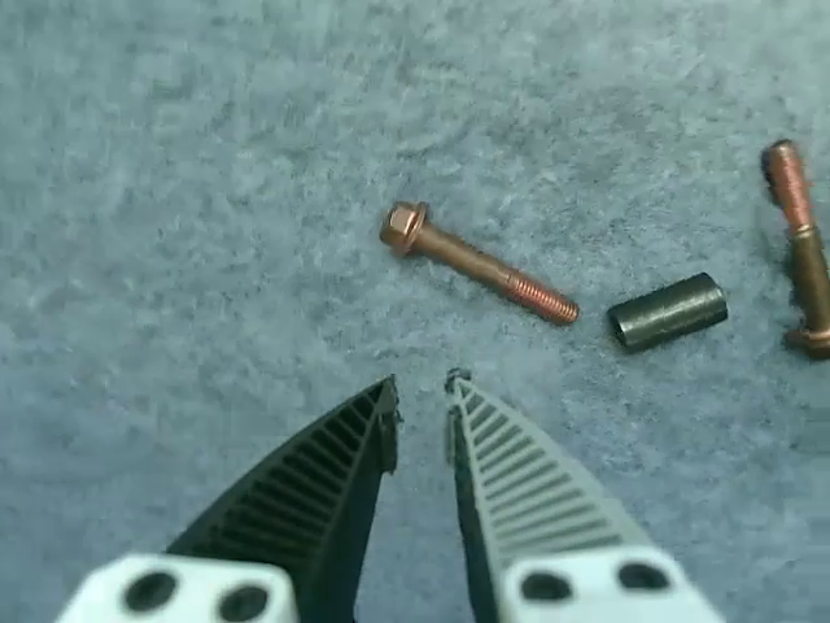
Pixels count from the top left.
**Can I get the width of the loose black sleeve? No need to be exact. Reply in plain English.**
Maybe 0.02 metres.

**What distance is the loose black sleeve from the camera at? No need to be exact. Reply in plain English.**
The loose black sleeve sits about 0.20 metres away.

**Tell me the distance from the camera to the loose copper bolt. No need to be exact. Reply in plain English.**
Somewhere near 0.20 metres.

